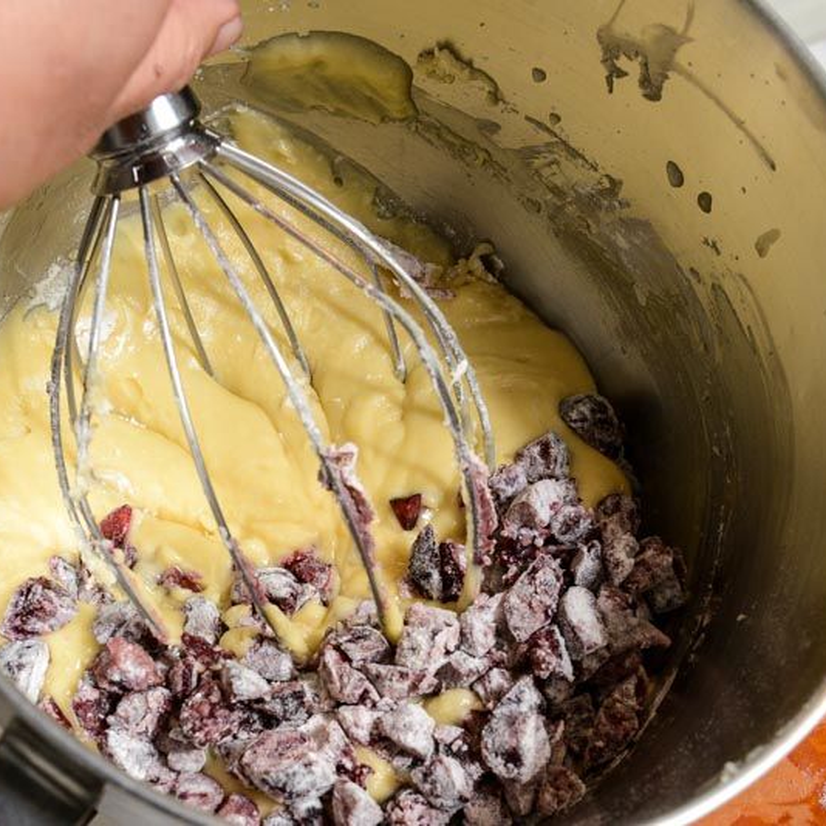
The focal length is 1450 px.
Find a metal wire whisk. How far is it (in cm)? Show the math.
Location: (208, 174)
Edge pixels: (101, 141), (467, 591)
Size in the image = sqrt((467 - 101)**2 + (591 - 141)**2) = 580 px
True size ~ 15.0 cm
Depth = focal length * true size / size in the image = 1450 * 15.0 / 580 = 37.5 cm
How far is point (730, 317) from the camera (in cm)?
39.7
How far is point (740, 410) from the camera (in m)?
0.399
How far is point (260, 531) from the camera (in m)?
0.433
